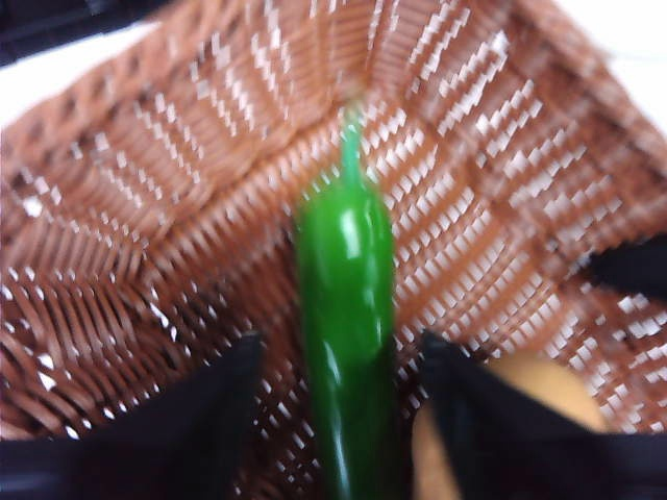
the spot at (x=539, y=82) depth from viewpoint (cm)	18.4
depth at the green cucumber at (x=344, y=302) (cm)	19.6
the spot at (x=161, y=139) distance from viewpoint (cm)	18.0
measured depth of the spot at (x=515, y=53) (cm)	18.3
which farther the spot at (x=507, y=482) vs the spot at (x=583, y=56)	spot at (x=583, y=56)
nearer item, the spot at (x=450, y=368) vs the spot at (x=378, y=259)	spot at (x=450, y=368)
